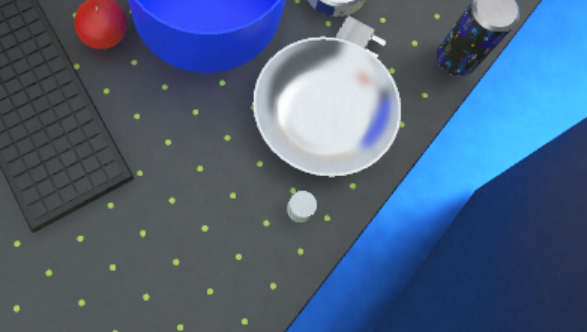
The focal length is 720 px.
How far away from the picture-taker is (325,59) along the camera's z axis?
89.1cm

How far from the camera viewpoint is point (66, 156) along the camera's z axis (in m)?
0.816

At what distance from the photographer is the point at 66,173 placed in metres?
0.814

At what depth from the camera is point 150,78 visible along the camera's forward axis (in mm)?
873

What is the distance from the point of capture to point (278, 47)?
2.968 feet

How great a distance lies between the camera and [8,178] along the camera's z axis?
80.4cm

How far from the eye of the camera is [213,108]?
2.862 ft

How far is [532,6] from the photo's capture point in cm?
96.4

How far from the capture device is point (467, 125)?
70.91 inches
